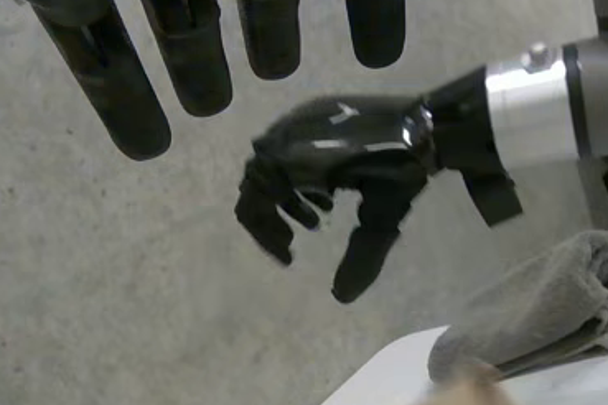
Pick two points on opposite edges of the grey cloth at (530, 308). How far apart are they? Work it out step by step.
True span ~ 9.7 cm
Edges: (513, 273), (558, 362)
Apparent span = sqrt((558 - 513)**2 + (362 - 273)**2) = 100 px
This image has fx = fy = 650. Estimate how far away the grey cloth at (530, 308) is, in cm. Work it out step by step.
Distance = focal length * true span / apparent span = 650 * 9.7 / 100 = 63.0 cm
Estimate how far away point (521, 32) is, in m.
1.633
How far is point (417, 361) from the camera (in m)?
0.859
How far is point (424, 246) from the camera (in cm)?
115.2
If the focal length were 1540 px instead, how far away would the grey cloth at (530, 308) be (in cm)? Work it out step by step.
Distance = focal length * true span / apparent span = 1540 * 9.7 / 100 = 149.4 cm
